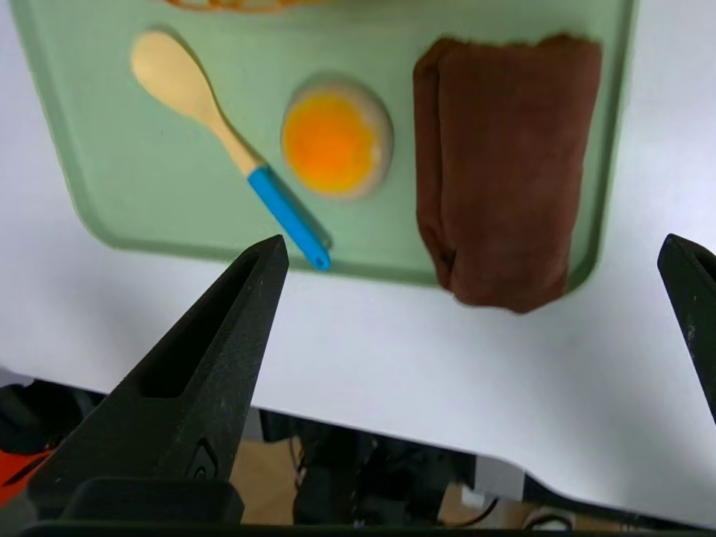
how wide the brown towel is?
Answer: 82 mm
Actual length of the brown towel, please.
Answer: 125 mm
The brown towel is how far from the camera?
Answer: 211 mm
